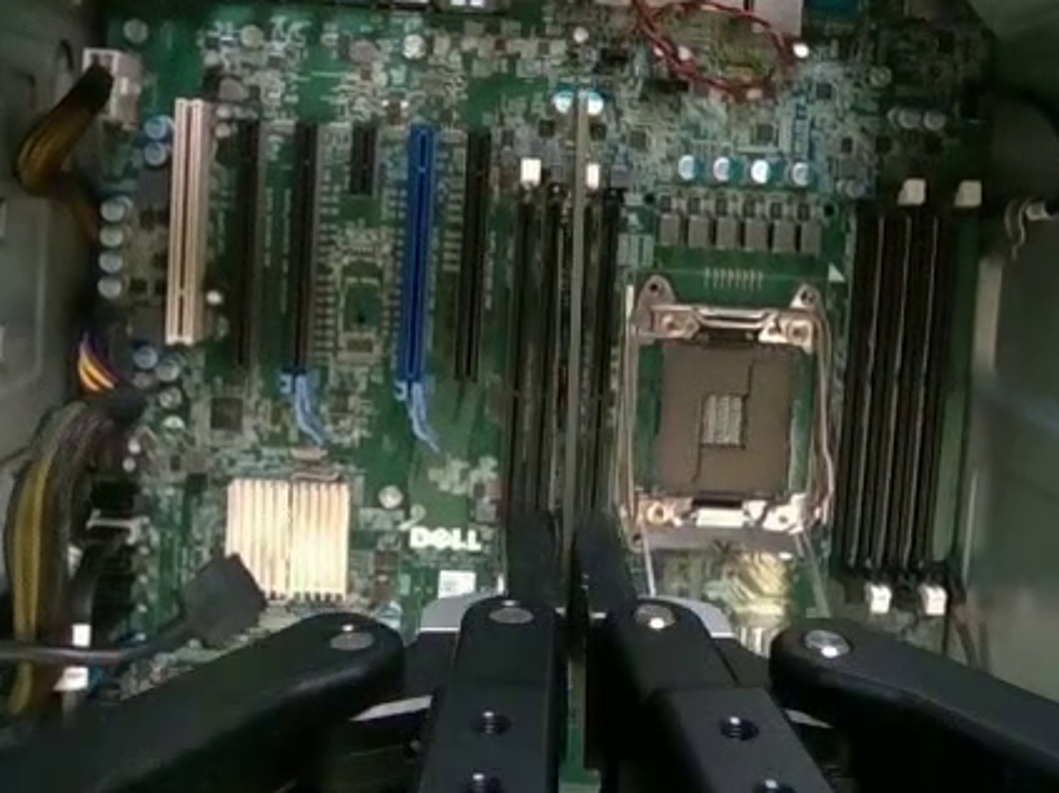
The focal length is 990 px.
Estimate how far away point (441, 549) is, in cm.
36.6
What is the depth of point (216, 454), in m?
0.36
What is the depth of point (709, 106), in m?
0.36
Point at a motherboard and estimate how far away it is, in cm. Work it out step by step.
Location: (444, 273)
Opposite edges: (98, 308), (877, 308)
Apparent size = 877 − 98 = 779 px
True size ≈ 28.7 cm
Distance = focal length × true size ÷ apparent size = 990 × 28.7 ÷ 779 = 36.5 cm
